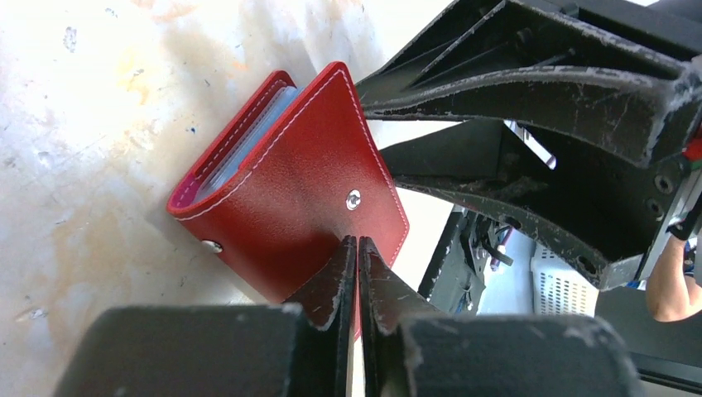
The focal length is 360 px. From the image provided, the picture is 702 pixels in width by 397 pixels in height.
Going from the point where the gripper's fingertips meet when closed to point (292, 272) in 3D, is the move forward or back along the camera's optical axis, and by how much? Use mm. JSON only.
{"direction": "back", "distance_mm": 23}

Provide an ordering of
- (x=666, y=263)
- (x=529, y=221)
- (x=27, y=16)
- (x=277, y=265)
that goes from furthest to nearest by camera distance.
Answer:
(x=666, y=263), (x=529, y=221), (x=277, y=265), (x=27, y=16)

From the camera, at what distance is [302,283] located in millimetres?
131

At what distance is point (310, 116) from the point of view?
0.395ft

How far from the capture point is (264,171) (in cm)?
10.9

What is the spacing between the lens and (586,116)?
0.312 ft

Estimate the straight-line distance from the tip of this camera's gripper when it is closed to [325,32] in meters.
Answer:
0.099

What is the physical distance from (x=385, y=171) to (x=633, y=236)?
0.096 metres

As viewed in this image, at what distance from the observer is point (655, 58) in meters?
0.085

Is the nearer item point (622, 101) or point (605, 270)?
point (622, 101)

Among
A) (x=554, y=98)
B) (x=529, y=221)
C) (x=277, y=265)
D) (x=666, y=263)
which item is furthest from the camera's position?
(x=666, y=263)

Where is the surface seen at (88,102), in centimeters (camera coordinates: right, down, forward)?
(-6.8, -2.4, 8.9)

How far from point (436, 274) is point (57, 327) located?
256 mm

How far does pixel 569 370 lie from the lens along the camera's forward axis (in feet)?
0.098

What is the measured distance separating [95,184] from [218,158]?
0.036 metres

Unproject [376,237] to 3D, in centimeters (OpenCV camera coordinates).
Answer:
(0.9, 1.8, 16.8)

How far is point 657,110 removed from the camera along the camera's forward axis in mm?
80

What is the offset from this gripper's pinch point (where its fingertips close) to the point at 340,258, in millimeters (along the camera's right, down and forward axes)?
(-5, 0, -34)

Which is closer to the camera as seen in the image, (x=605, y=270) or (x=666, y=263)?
(x=605, y=270)

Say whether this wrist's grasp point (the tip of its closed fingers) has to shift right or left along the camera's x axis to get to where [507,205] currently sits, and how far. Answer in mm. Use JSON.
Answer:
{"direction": "right", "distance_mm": 62}

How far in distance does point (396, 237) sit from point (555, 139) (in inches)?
3.37

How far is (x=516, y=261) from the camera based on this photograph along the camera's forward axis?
58.8 cm

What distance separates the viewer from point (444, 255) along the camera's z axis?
310mm

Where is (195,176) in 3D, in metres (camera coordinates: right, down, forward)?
(-0.050, -0.007, 0.112)

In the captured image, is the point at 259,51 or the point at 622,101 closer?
the point at 622,101

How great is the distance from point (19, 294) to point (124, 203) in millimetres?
30
